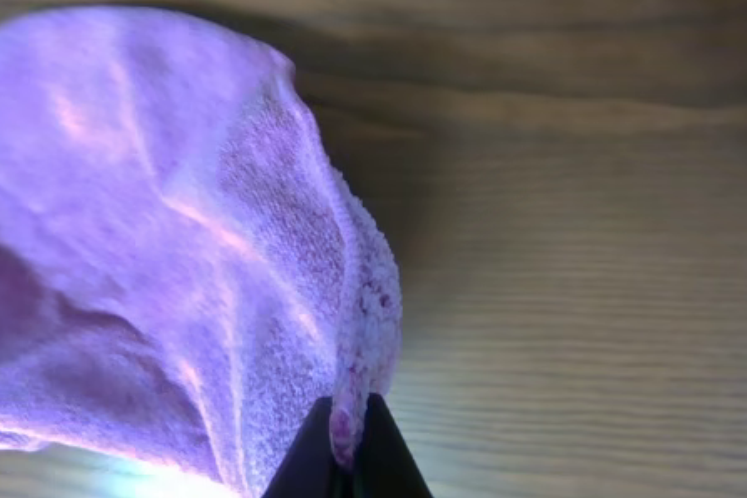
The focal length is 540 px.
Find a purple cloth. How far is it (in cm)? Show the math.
Pixel: (106, 259)
Opposite edges: (83, 447), (148, 9)
Span in the image = √((148 - 83)² + (447 - 9)²) = 443 px
True span ≈ 19.5 cm
Depth = focal length × true span / span in the image = 540 × 19.5 / 443 = 23.8 cm
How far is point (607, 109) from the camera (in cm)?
23.2
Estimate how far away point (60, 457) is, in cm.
26.1
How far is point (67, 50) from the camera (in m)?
0.24
